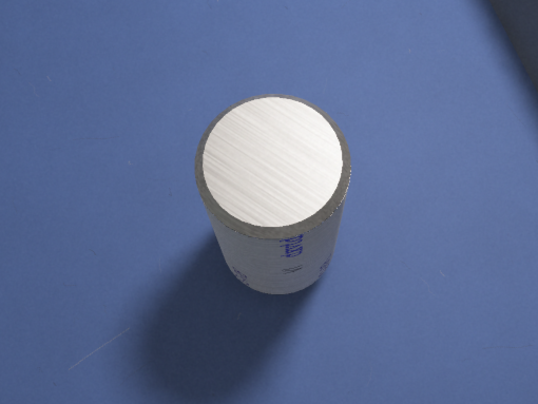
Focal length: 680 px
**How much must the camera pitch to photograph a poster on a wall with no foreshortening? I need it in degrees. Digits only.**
71

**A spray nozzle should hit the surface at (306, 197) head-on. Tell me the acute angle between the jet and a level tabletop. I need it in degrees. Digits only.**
90

